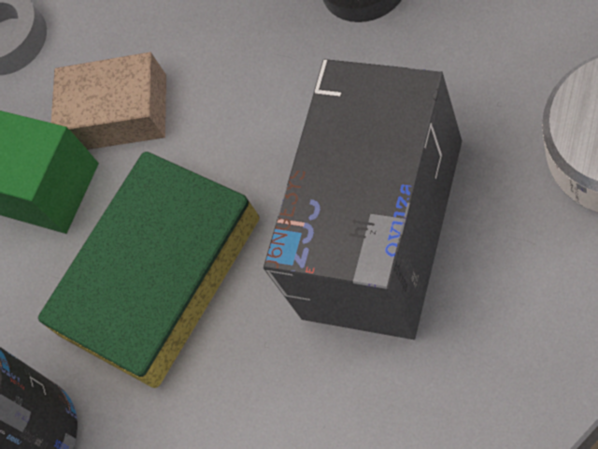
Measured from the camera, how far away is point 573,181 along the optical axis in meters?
0.62

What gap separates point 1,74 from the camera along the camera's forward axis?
785 millimetres

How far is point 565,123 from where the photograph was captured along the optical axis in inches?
24.93

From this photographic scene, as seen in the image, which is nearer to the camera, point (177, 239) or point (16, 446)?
point (16, 446)

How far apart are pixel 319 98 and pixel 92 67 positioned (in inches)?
6.87

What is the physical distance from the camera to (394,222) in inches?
23.12

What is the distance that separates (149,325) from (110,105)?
0.470 ft

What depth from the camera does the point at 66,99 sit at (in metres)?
0.73

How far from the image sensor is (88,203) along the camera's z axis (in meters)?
0.73

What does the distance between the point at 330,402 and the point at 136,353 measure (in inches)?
4.19

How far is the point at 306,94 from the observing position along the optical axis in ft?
2.37

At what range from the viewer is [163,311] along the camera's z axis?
2.153 ft

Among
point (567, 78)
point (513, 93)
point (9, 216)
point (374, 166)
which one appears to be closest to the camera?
point (374, 166)

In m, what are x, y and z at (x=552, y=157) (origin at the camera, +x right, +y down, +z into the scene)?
(0.131, -0.035, 0.631)

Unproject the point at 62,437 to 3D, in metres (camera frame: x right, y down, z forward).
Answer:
(-0.126, 0.113, 0.648)

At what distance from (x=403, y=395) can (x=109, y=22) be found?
316 mm

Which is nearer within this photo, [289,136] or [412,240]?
[412,240]
